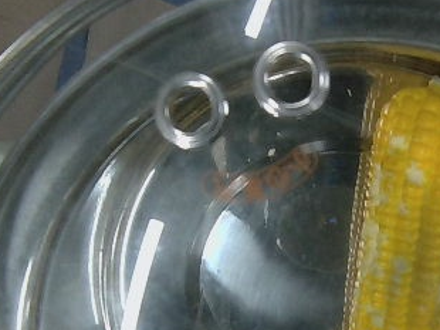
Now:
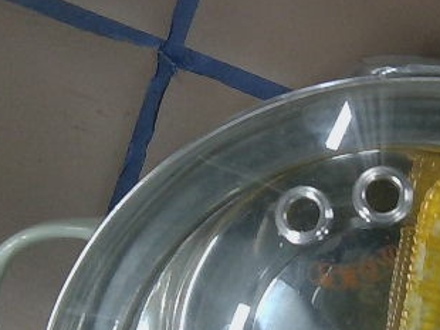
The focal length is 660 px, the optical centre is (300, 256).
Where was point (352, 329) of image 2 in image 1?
[311, 264]
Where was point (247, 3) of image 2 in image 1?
out of view
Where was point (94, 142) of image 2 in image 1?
hidden
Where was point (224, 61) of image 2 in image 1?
out of view
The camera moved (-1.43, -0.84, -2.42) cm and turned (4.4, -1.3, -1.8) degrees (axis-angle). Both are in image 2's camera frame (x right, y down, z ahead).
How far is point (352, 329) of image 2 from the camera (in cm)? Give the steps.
Match in image 1: (311, 264)
Lens distortion: small
With the camera's turn undone = (311, 264) rotated by (-4.4, 1.3, 1.8) degrees = (325, 315)
Parallax in x = 325 - 352 = -27 px
Pixels from centre = 325 - 300 = 25 px
Depth = (focal length * move right - pixels from centre * move ahead) / parallax = (660 * (-1.43) - 25 * (-2.42)) / (-27) = (-943.8 - (-60.5)) / (-27) = -883.3 / (-27) = 32.7 cm
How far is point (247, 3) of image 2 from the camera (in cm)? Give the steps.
Match in image 1: out of view, so can't triangulate
Estimated depth: about 31.7 cm
